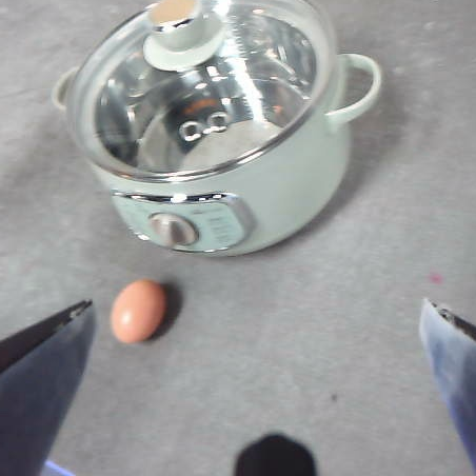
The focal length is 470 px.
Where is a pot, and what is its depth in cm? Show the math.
Location: (272, 186)
Opposite edges: (117, 213), (326, 19)
Size in the image = sqrt((326 - 117)^2 + (213 - 19)^2) = 285 px
Actual size ≈ 24.6 cm
Distance = focal length * actual size / size in the image = 470 * 24.6 / 285 = 40.6 cm
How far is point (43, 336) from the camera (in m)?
0.103
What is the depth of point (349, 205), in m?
0.463
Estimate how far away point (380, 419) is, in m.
0.355
